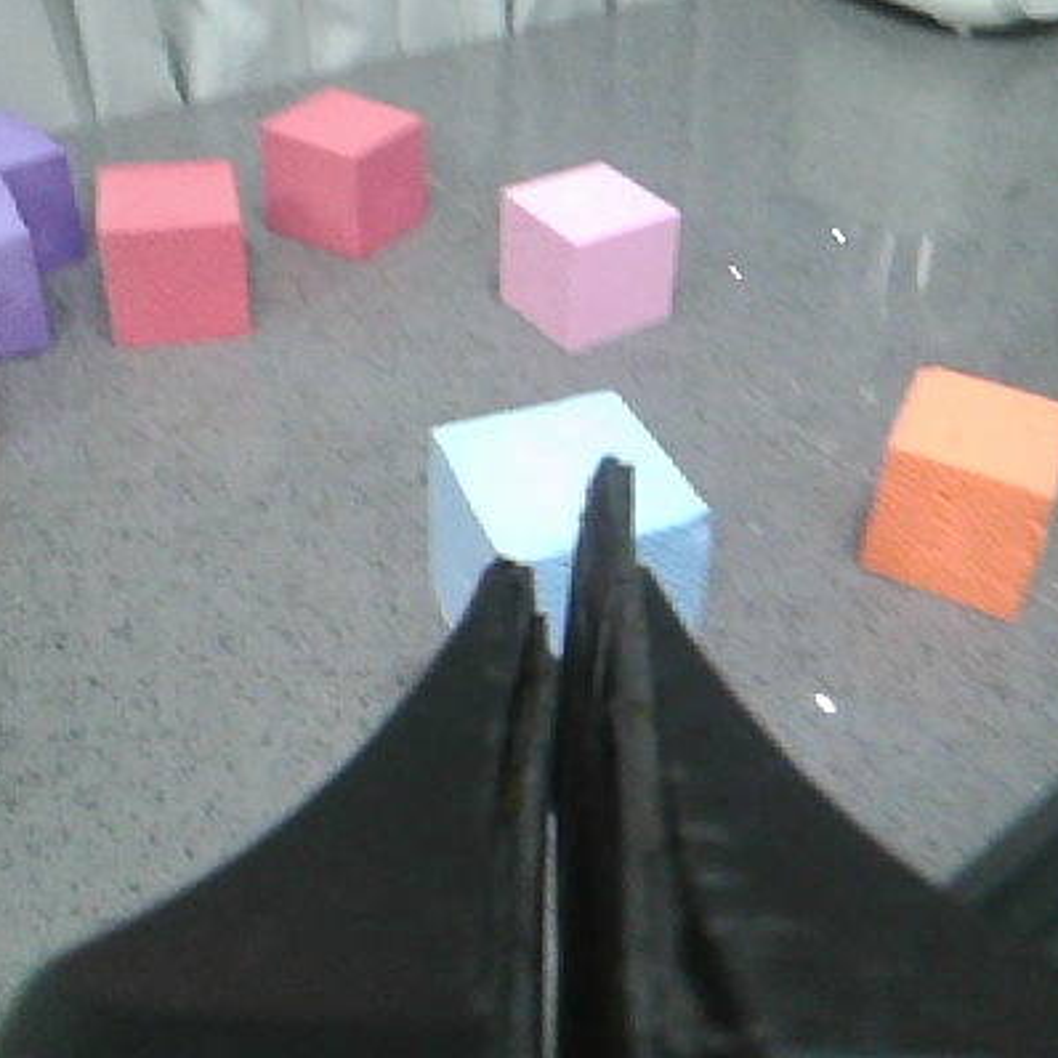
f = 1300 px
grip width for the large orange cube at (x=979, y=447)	5.8 cm
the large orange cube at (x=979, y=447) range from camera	46.7 cm
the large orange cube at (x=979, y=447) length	8.1 cm
